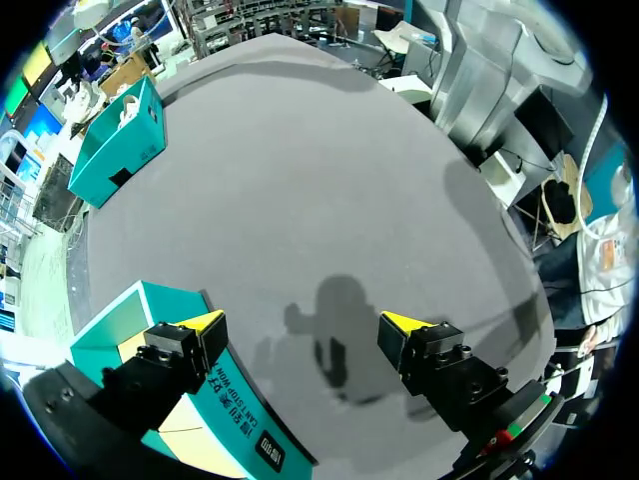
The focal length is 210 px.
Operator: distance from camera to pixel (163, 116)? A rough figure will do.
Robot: Somewhere near 47 cm.
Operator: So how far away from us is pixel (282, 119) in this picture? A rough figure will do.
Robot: 42 cm, roughly.
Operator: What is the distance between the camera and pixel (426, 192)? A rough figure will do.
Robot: Pixel (426, 192) sits about 35 cm away.
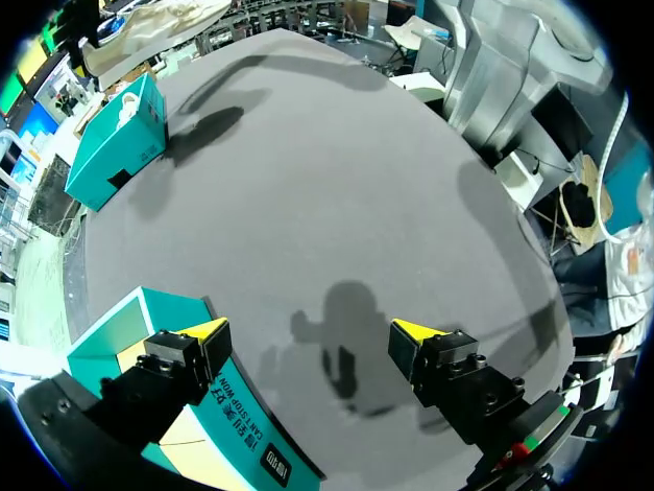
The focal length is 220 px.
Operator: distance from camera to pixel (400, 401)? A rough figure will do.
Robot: Somewhere near 25 cm.
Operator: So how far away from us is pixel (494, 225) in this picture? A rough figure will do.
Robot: 33 cm, roughly.
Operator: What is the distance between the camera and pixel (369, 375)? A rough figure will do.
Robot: Pixel (369, 375) sits about 27 cm away.
